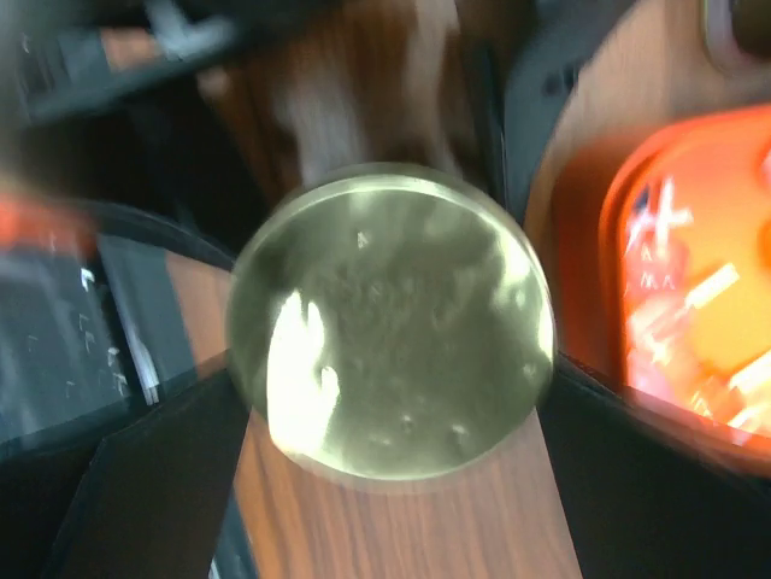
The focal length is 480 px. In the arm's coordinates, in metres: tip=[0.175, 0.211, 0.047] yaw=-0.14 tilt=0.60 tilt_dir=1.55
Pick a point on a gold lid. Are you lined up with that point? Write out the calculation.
Gold lid: at (392, 321)
Going straight down, the gripper lands at: (390, 354)
Gap right in the image ≈ 0.003 m
Gap up in the image ≈ 0.022 m
Image right, in the arm's axes = (cos(yaw), sin(yaw)) = (cos(-0.14), sin(-0.14)) = (0.990, -0.140)
Image up, in the arm's axes = (-sin(yaw), cos(yaw)) = (0.140, 0.990)
Move = gap right × image right + gap up × image up = 0.003 × (0.990, -0.140) + 0.022 × (0.140, 0.990) = (0.006, 0.021) m
Target = tip + move = (0.175, 0.211) + (0.006, 0.021) = (0.181, 0.232) m
Length of the move = √(0.006² + 0.021²) = 0.022 m
Lined up (within 0.02 m)? 0.022 ≥ 0.02, so no
